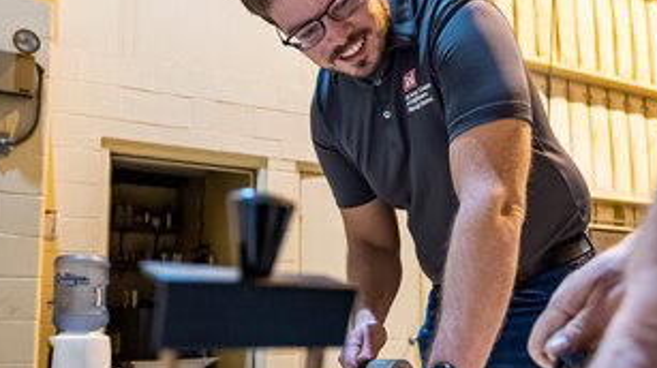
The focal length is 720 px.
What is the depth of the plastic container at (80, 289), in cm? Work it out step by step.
Edges: (80, 253), (80, 333)
True size ≈ 18.0 cm
Size in the image = 333 - 253 = 80 px
Distance = focal length · true size / size in the image = 720 · 18.0 / 80 = 162.0 cm
